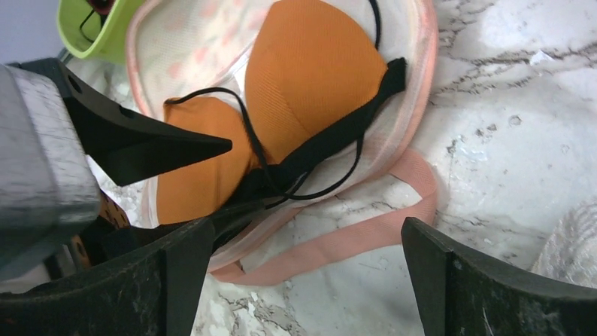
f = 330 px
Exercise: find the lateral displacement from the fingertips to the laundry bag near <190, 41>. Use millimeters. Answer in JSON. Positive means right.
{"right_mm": -155}
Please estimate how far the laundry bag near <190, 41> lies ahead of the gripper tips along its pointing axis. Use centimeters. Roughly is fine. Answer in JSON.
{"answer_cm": 32}
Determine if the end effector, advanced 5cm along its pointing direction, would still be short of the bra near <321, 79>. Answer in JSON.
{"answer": true}
